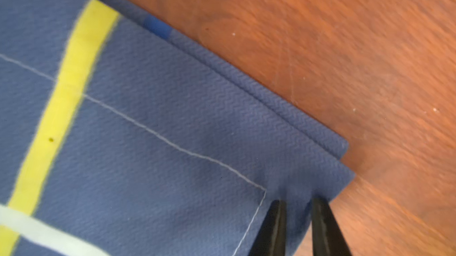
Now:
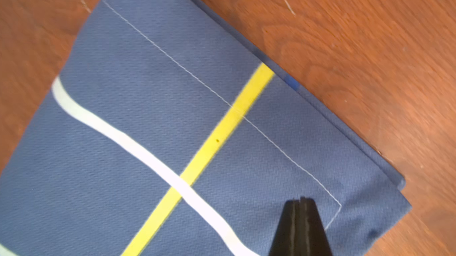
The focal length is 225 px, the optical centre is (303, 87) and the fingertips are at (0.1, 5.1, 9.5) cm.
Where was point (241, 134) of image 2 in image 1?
[88, 124]
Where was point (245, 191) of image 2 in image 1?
[122, 204]
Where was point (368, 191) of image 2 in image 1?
[299, 168]
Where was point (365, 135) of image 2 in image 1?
[273, 81]
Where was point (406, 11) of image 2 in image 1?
out of view
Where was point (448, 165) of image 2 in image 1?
[387, 100]
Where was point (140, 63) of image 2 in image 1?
out of view
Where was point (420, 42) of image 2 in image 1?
out of view
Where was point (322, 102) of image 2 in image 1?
[200, 43]
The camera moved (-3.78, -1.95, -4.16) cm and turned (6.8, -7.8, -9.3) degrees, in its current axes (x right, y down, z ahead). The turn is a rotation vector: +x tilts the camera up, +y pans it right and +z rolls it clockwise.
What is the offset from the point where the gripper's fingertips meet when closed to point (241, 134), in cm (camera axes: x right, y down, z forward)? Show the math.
Same point in image 1: (88, 124)
Lens distortion: small
Corrected for the turn = (88, 124) rotated by (-6.8, 7.8, 9.3) degrees = (133, 116)
Shift in x = 133 − 241 = -108 px
Pixels from centre = 133 − 303 = -170 px
Depth = (focal length × move right − pixels from centre × move ahead) / shift = (225 × (-3.78) − (-170) × (-4.16)) / (-108) = (-850.5 − 707.2) / (-108) = -1557.7 / (-108) = 14.4 cm
Right of the camera ≈ -4.0 cm
Down from the camera ≈ 2.8 cm
Offset = (right, down, depth) − fingertips = (-4.0, 2.8, 14.4) − (0.1, 5.1, 9.5) = (-4.1, -2.3, 4.9) cm
If I closed now, would that point be between the fingertips? no
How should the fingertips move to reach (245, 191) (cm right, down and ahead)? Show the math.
Same point in image 1: (122, 204)
Lens distortion: small
Corrected for the turn = (122, 204) rotated by (-6.8, 7.8, 9.3) degrees = (142, 198)
Shift in x = 142 − 245 = -103 px
Pixels from centre = 142 − 303 = -161 px
Depth = (focal length × move right − pixels from centre × move ahead) / shift = (225 × (-3.78) − (-161) × (-4.16)) / (-103) = (-850.5 − 669.76) / (-103) = -1520.26 / (-103) = 14.8 cm
Right of the camera ≈ -3.8 cm
Down from the camera ≈ 6.4 cm
Offset = (right, down, depth) − fingertips = (-3.8, 6.4, 14.8) − (0.1, 5.1, 9.5) = (-3.9, 1.3, 5.3) cm
If I closed now, would that point be between the fingertips? no
